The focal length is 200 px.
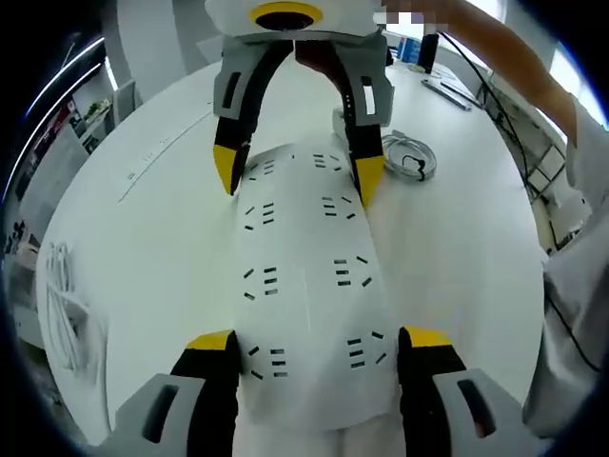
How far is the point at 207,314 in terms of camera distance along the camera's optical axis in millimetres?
125

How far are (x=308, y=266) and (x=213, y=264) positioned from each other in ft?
0.269

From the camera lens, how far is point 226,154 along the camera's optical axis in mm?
135

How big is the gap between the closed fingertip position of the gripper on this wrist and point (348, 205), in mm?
79

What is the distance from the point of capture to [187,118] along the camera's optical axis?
0.893 feet

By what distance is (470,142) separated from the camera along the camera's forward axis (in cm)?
23.9

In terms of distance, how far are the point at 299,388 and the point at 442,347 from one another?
7.4 cm

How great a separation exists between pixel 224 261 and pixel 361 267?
102 millimetres

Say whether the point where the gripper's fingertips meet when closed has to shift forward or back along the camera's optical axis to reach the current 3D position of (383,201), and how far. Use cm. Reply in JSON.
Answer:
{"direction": "forward", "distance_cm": 4.6}

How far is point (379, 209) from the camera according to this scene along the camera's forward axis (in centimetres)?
16.6

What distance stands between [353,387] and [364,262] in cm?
7.3

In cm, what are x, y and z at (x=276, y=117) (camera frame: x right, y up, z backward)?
(-5.2, 16.9, -24.2)

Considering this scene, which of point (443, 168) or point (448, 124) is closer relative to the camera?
point (443, 168)

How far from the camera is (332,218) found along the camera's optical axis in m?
0.128

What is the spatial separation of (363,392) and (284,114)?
12.29 inches

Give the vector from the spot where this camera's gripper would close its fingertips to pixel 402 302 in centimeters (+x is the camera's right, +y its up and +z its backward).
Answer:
(6.6, 0.5, -0.5)

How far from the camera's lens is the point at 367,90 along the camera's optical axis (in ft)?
0.331

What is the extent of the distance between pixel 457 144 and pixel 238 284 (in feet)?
1.116

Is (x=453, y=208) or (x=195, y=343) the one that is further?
(x=453, y=208)

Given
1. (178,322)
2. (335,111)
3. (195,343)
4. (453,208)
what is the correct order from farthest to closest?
1. (335,111)
2. (453,208)
3. (178,322)
4. (195,343)

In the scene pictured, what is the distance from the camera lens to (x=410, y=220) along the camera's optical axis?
0.161 metres

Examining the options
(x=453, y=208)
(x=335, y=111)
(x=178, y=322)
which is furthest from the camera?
(x=335, y=111)

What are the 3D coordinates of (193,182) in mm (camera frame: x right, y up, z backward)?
(-132, 61, -187)

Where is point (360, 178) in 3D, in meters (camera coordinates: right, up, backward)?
(0.034, 0.043, -0.139)

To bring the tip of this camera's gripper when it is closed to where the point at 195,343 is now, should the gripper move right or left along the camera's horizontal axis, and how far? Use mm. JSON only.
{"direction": "left", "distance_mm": 56}

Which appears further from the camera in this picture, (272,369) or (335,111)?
(335,111)

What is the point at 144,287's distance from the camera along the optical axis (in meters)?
0.132
